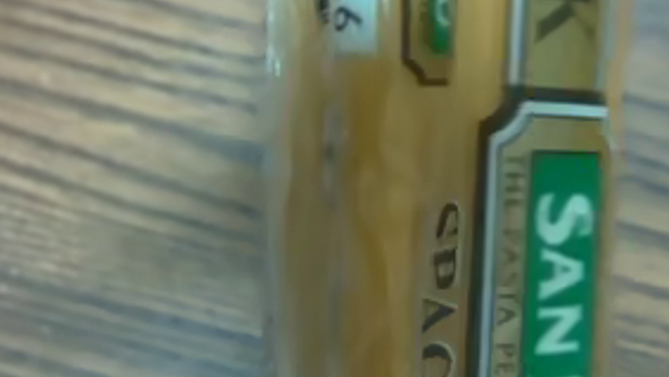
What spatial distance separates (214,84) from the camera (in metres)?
0.144

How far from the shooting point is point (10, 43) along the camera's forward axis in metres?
0.147

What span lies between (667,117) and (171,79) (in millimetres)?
91

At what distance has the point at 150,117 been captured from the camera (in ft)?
0.476

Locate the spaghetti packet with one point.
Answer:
(454, 188)

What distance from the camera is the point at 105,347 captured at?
5.81 inches

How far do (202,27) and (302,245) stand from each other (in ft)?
0.143

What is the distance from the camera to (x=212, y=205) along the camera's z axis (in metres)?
0.145

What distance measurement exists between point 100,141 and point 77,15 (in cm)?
2.3

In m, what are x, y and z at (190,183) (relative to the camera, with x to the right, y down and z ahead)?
(-0.026, -0.001, 0.145)

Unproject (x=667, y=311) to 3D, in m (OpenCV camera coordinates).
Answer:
(0.063, 0.023, 0.140)

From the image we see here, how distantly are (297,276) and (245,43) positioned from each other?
0.043m

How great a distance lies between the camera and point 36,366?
0.149 meters

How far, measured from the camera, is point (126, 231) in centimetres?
14.6

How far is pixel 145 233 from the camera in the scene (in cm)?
14.6
